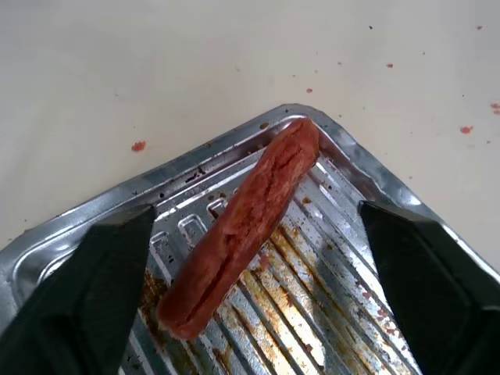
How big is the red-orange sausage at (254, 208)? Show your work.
Physical size ≈ 9.0 cm
Opposite edges: (168, 330), (314, 125)
Size in pixels = √((314 - 168)² + (330 - 125)²) = 252 px
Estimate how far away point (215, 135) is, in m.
0.141
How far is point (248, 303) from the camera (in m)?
0.104
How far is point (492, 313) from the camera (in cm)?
5.5
